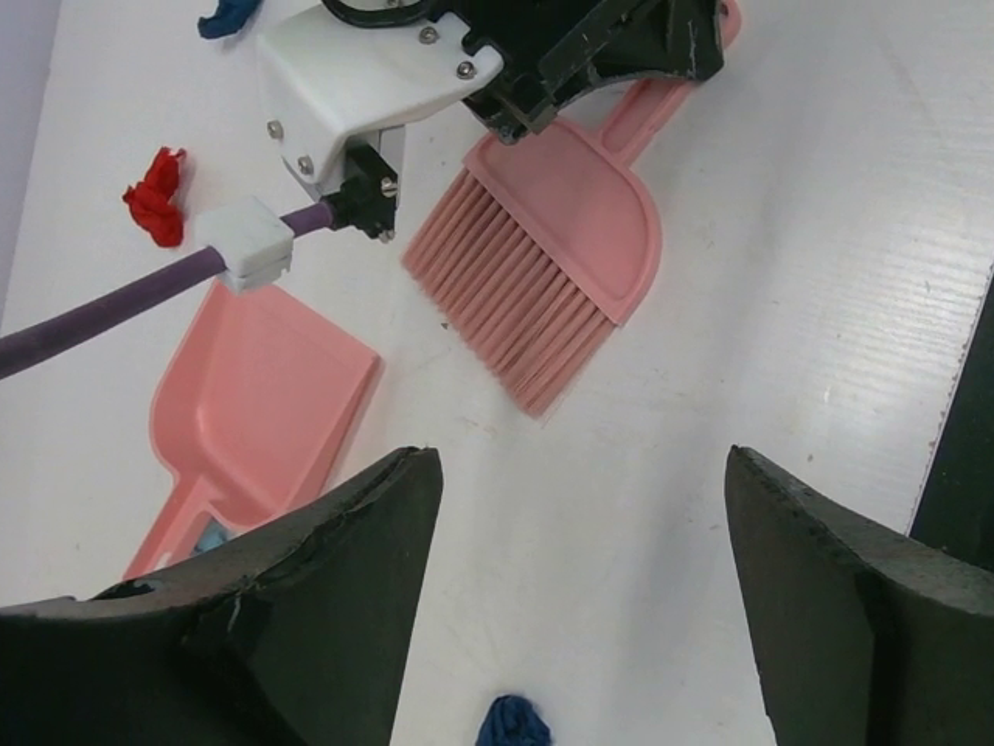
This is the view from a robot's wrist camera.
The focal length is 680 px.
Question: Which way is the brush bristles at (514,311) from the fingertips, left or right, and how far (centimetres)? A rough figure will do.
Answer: Left 3 cm

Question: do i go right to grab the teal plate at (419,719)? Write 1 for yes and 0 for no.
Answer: No teal plate visible

